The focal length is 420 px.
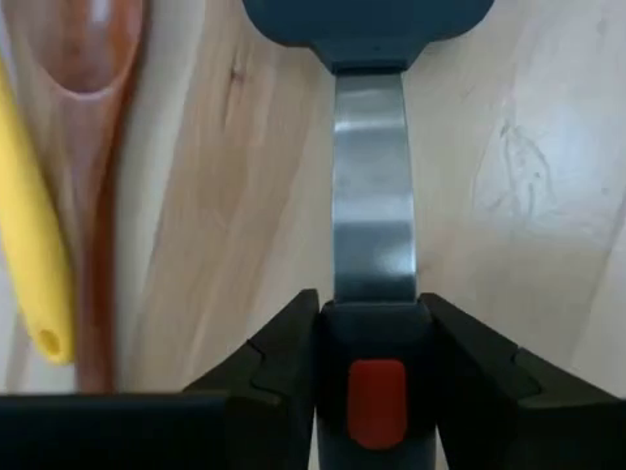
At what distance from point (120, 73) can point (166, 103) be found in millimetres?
14

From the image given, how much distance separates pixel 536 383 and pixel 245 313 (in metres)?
0.093

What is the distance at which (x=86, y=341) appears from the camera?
5.47 inches

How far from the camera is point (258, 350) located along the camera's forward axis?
7.3 cm

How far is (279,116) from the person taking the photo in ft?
0.417

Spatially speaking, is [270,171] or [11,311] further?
[11,311]

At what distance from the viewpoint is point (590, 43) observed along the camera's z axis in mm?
110

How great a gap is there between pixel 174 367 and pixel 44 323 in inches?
1.65

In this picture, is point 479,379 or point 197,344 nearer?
point 479,379

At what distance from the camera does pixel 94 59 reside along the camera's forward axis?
0.408 feet

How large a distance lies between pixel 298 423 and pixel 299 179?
7.5 cm

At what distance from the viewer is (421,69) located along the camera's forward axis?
0.119 meters

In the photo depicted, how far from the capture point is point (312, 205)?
0.128 m

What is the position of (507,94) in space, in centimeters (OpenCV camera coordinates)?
(5.4, -3.9, 11.5)

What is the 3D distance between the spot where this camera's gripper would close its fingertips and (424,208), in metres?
0.035

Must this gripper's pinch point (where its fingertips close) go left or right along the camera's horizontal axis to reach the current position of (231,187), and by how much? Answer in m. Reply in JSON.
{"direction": "left", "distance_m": 0.040}

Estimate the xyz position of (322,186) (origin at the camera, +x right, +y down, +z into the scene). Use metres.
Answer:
(0.003, -0.015, 0.127)

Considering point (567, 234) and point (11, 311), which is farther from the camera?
point (11, 311)

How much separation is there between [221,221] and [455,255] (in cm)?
7.2

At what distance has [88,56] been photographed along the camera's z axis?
124 mm

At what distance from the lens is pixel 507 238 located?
12.0 cm

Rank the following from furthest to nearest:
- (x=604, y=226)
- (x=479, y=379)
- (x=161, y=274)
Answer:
1. (x=161, y=274)
2. (x=604, y=226)
3. (x=479, y=379)

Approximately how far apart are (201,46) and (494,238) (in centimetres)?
10.3

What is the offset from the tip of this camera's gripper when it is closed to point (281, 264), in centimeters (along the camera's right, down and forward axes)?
(-2.5, -1.0, 2.3)

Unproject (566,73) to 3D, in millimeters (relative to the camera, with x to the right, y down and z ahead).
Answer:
(69, -44, 112)

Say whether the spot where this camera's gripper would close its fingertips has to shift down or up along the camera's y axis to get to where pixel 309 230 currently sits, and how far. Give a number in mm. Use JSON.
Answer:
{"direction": "up", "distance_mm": 20}

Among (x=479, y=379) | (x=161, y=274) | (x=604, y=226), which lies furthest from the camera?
(x=161, y=274)
